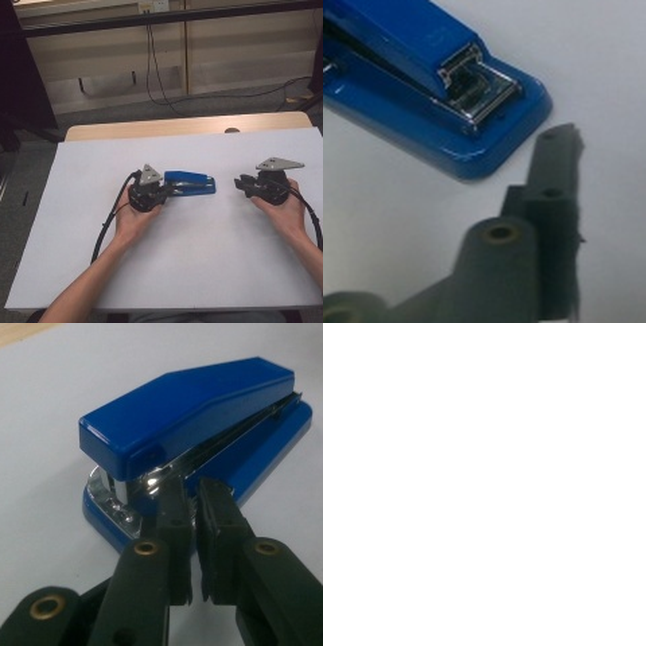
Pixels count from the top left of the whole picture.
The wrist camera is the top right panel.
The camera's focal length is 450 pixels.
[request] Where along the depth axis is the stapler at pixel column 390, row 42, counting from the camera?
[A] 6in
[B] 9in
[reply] A
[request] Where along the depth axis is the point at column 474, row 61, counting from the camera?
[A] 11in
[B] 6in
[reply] B
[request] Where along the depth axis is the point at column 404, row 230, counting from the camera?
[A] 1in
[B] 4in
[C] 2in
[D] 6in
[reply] D
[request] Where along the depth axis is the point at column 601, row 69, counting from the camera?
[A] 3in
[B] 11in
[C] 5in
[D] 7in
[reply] D
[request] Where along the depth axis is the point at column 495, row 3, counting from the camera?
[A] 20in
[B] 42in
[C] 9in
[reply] C
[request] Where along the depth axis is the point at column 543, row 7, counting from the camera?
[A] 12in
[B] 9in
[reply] B
